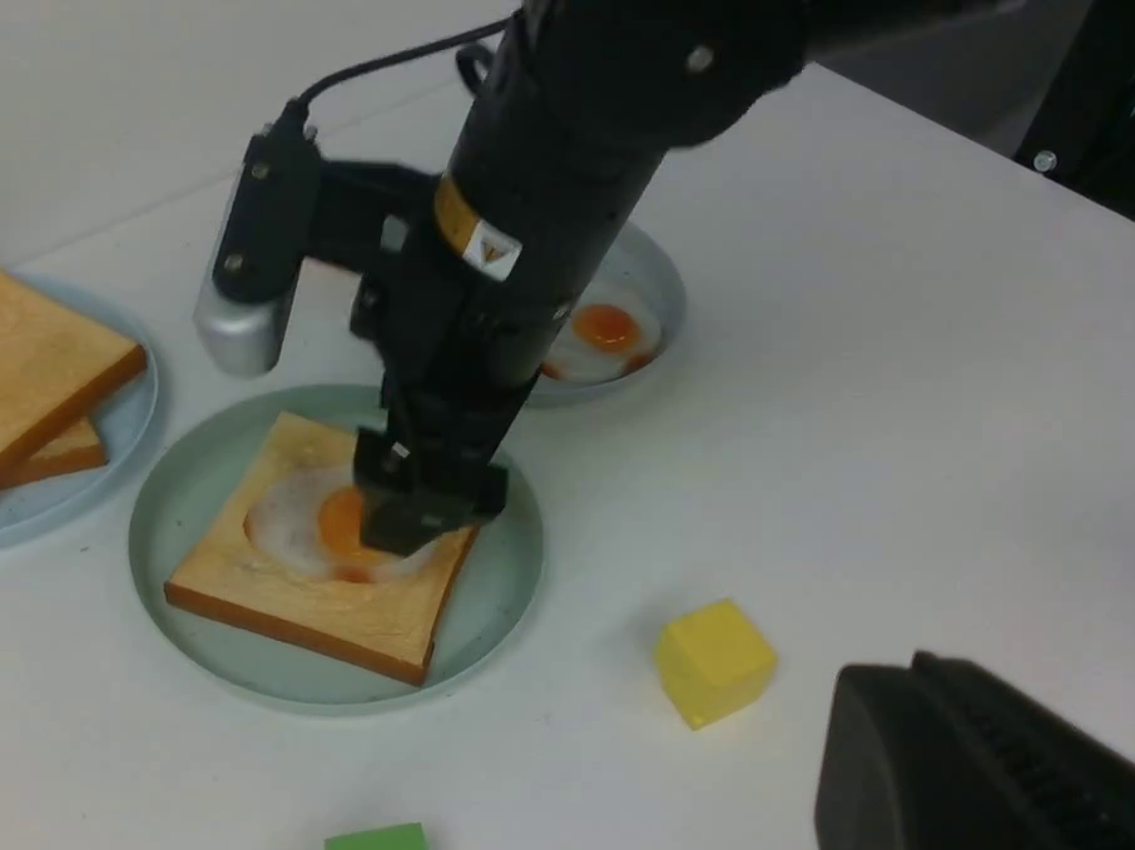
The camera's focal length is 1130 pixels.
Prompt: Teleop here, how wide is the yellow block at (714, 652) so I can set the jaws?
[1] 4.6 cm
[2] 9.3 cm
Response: [1]

